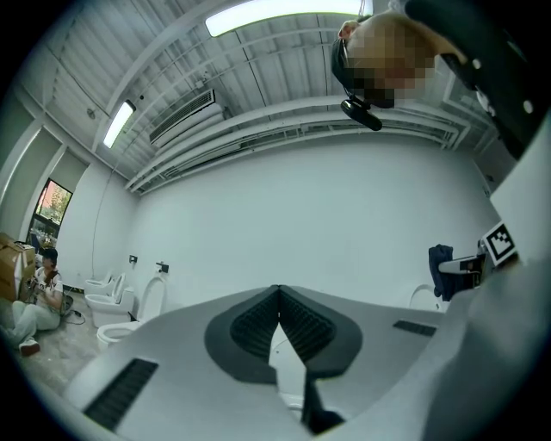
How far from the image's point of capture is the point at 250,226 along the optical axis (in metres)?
1.15

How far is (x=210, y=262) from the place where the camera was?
3.672 feet

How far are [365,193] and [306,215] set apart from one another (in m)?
0.56

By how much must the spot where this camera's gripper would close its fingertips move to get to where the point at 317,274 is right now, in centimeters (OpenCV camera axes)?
(28.2, 31.4, 73.6)

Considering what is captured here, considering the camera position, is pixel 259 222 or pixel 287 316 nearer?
pixel 287 316

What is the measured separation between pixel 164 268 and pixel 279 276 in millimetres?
1424

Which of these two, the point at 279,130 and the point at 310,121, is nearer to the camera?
the point at 310,121

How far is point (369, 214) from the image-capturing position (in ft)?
2.94

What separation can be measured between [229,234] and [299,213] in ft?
2.19

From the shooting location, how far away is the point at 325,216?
1.00 m

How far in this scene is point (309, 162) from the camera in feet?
4.15

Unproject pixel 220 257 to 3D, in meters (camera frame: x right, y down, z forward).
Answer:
(-0.498, 0.323, 1.110)

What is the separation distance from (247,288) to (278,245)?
0.42m

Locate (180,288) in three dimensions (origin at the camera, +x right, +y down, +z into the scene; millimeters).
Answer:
(-1001, 709, 1098)

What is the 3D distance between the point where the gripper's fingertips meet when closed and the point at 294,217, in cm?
97.2

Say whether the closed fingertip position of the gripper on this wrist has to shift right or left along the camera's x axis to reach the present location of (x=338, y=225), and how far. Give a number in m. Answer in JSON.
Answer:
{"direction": "right", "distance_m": 0.475}

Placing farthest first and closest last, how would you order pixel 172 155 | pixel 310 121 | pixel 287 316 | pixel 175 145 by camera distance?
pixel 172 155 → pixel 175 145 → pixel 310 121 → pixel 287 316

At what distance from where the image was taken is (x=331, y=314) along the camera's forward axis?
0.06 meters

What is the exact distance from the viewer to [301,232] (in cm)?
99.7

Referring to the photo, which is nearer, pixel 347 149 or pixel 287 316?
pixel 287 316

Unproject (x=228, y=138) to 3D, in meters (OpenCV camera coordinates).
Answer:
(-0.538, -0.957, 1.292)

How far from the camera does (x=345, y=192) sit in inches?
40.40

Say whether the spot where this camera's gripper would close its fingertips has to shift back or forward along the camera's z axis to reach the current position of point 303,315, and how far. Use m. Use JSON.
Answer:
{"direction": "back", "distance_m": 0.037}

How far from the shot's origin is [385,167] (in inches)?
39.48

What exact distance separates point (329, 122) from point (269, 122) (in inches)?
25.90

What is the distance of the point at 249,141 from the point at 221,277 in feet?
5.23

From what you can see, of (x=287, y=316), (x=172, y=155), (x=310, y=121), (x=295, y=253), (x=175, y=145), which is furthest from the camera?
(x=172, y=155)
